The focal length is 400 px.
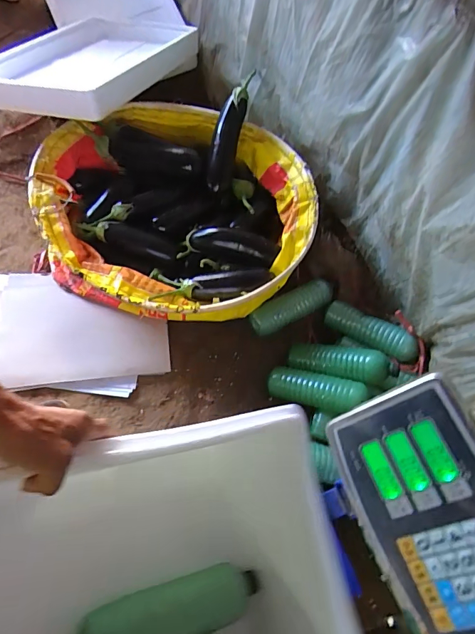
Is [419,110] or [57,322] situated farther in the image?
[57,322]

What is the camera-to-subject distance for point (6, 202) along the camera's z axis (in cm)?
105.3

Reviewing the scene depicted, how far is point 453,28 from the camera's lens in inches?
22.72

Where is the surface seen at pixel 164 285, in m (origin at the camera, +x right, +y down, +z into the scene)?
(-0.160, -0.070, 0.884)

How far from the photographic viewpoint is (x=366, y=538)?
0.431 metres

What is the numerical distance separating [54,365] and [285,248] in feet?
1.865

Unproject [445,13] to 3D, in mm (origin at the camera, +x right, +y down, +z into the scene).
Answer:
(299, -436, 578)

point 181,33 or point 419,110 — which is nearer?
point 419,110

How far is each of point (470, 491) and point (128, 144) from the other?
95.3 centimetres

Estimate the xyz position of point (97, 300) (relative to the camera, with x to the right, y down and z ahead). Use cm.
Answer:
(-32.3, -3.9, 92.9)

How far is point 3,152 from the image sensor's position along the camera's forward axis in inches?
42.52

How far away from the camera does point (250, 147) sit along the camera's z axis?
102.5 cm

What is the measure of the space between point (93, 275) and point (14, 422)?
1.898 feet

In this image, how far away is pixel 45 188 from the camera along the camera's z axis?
0.876 meters

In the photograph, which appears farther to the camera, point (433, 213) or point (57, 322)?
point (57, 322)

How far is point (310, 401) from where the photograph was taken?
2.874 feet

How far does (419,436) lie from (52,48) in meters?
1.183

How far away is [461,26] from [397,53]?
0.126 metres

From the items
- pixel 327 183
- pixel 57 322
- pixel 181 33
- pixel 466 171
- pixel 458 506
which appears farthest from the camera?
pixel 181 33

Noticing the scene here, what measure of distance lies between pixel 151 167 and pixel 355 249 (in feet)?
1.826

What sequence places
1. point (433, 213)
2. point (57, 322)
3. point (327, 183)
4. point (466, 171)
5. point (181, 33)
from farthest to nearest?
1. point (181, 33)
2. point (327, 183)
3. point (57, 322)
4. point (433, 213)
5. point (466, 171)

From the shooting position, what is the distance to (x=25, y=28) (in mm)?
1206

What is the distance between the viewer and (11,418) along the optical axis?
30.6cm
